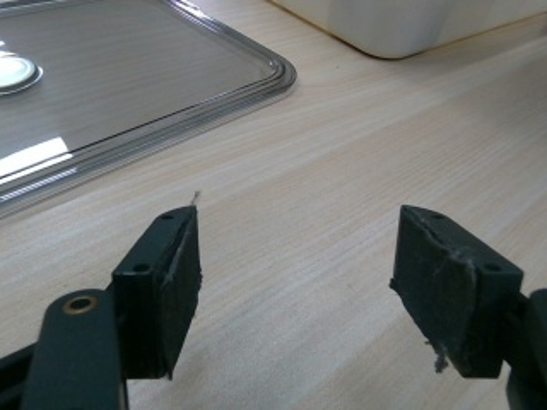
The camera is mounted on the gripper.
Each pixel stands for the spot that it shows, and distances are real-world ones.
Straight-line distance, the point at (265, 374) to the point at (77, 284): 7.1 cm.
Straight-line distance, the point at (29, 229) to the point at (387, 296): 13.7 cm.
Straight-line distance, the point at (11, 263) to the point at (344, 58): 23.9 cm.
